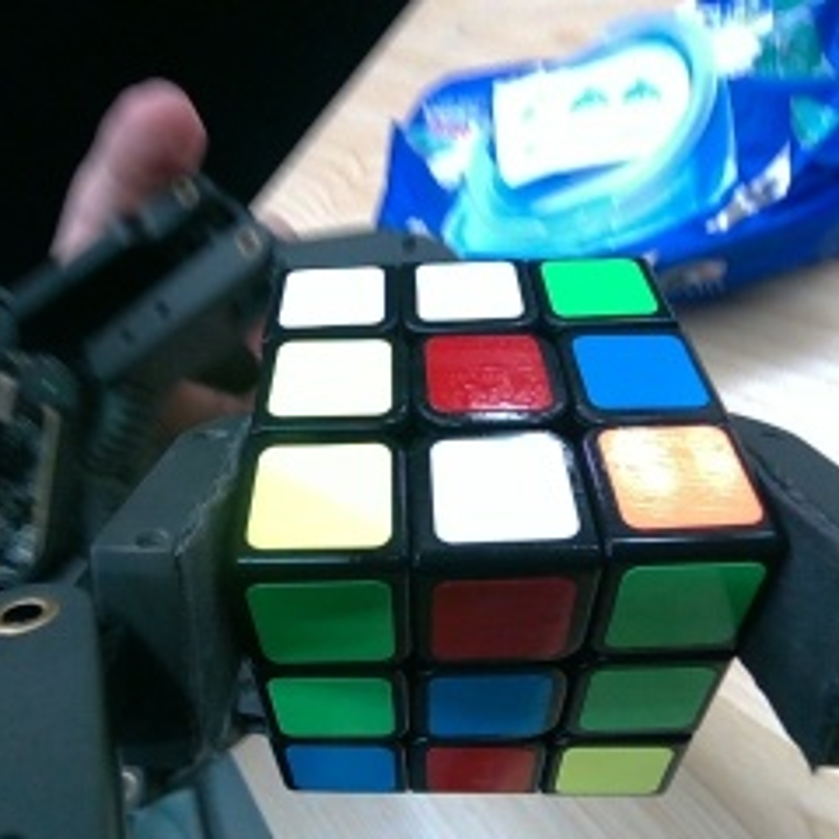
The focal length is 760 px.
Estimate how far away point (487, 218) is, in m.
0.29
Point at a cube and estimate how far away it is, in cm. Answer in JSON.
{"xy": [491, 526], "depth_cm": 7.8}
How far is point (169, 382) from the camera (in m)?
0.17
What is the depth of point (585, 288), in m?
0.11
